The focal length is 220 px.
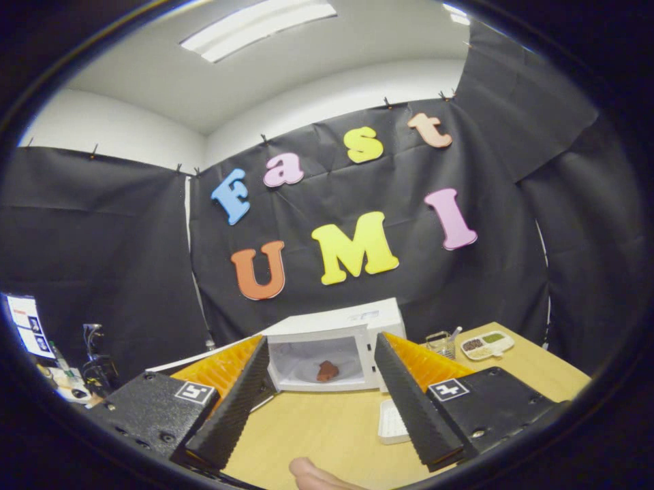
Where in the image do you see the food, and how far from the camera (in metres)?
[328,371], 0.588 metres

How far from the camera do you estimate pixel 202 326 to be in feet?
3.503

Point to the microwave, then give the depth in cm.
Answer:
(344,323), 55.9 cm

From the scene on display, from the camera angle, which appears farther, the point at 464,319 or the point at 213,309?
the point at 213,309

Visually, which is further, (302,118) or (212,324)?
(302,118)

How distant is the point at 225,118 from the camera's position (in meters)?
1.890

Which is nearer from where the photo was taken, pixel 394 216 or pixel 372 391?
pixel 372 391

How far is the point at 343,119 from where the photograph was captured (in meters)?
1.115

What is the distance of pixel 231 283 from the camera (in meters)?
1.125

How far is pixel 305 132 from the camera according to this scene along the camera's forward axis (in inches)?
46.14

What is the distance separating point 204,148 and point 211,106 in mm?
571

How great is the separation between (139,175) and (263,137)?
0.872 metres

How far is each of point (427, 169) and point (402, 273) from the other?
1.912 ft

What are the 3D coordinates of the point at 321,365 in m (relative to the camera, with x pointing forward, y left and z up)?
(0.644, 0.013, -0.467)

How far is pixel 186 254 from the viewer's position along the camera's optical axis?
1157 millimetres

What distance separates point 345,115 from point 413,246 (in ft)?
3.132

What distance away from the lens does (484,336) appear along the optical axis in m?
0.550

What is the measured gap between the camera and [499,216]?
78.4 centimetres

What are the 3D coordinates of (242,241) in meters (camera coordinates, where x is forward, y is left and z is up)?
(1.151, 0.466, 0.025)
